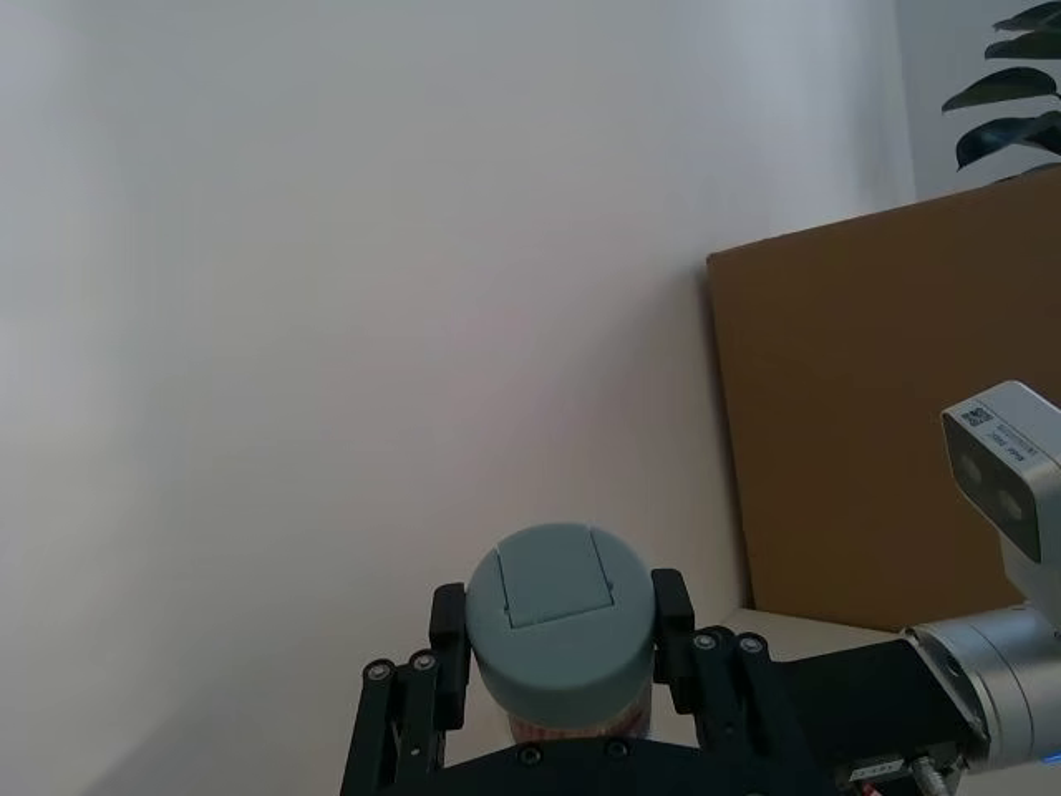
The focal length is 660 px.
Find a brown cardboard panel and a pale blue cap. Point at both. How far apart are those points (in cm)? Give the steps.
Brown cardboard panel: pixel (862, 417), depth ≈ 79.0 cm
Pale blue cap: pixel (556, 619), depth ≈ 17.4 cm
Gap across the image ≈ 39.5 cm
Depth gap = 79.0 - 17.4 = 61.6 cm
Total distance = √(gap across the image² + depth gap²) = √(39.5² + 61.6²) = 73.2 cm
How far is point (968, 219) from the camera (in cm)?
69.8
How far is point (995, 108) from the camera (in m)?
1.592
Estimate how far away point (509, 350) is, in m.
0.659
